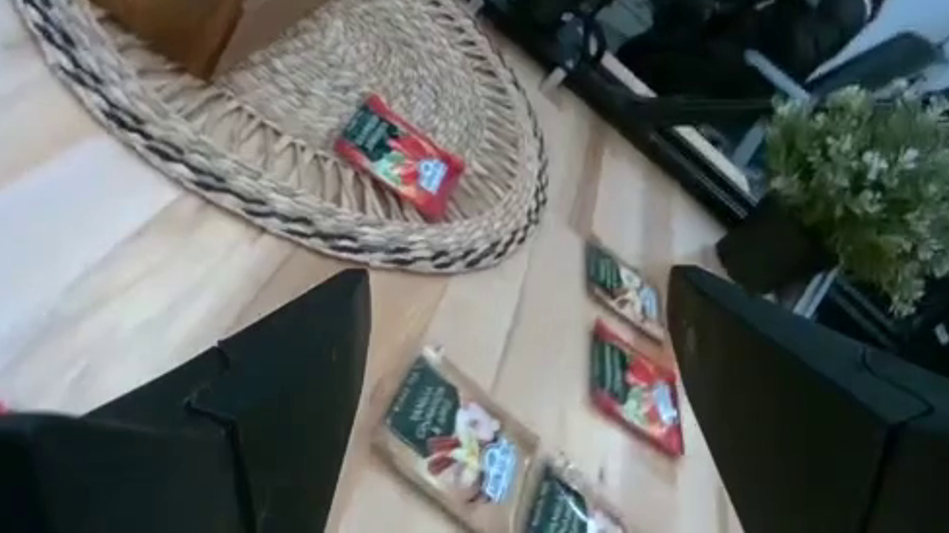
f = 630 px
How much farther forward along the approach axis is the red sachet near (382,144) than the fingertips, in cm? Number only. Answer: 27.1
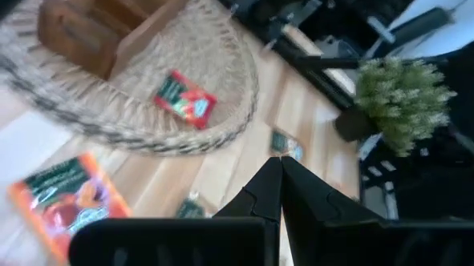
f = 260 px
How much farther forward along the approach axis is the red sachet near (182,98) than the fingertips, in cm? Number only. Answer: 24.7
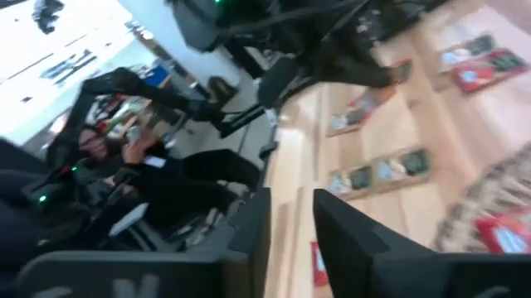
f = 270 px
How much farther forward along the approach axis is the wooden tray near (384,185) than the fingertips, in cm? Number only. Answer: 24.5
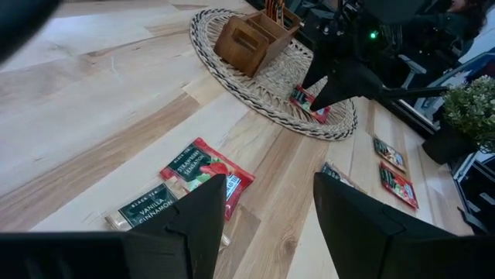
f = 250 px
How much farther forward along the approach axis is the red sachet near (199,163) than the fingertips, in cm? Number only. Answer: 13.6
